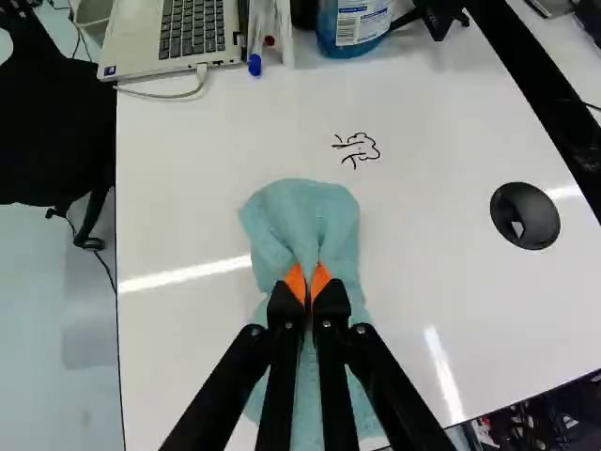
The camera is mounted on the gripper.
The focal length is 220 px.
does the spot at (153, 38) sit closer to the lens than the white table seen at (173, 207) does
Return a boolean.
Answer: False
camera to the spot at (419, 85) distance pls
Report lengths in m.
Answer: 0.34 m.
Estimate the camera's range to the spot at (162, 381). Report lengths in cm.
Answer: 23 cm.
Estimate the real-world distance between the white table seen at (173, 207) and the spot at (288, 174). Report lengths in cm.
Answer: 15 cm.
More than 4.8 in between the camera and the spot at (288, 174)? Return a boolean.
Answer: True
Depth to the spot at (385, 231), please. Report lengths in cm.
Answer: 27 cm.
